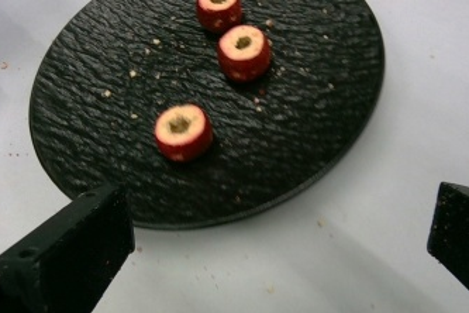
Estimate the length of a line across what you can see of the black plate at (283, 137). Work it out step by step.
True span ≈ 18.8 cm
Edges: (30, 114), (369, 114)
Apparent span = 369 - 30 = 339 px
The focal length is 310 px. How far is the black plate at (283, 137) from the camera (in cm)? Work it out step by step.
Distance from the camera = focal length · true span / apparent span = 310 · 18.8 / 339 = 17.2 cm
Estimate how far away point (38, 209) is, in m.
0.17
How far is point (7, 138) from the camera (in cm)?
20.3
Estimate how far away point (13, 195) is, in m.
0.18
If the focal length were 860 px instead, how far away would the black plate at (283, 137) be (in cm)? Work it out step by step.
Distance from the camera = focal length · true span / apparent span = 860 · 18.8 / 339 = 47.7 cm
